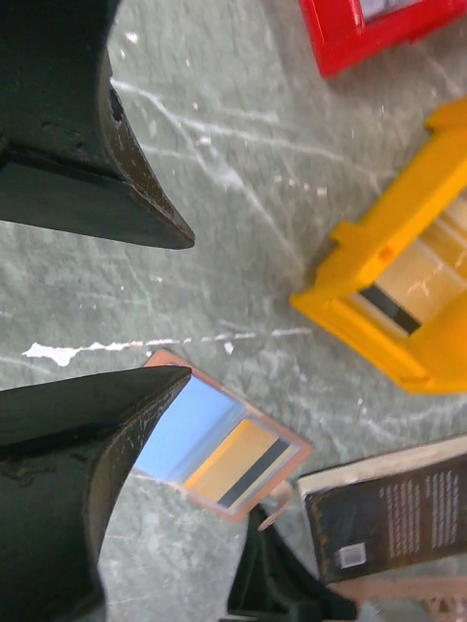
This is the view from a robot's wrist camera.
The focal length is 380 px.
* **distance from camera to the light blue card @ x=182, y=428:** 30.4 cm
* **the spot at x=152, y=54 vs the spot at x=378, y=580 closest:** The spot at x=152, y=54
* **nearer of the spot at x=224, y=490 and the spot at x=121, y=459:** The spot at x=121, y=459
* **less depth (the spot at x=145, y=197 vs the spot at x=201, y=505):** The spot at x=145, y=197
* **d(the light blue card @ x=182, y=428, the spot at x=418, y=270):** 21.2 cm
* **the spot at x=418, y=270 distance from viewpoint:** 26.2 cm
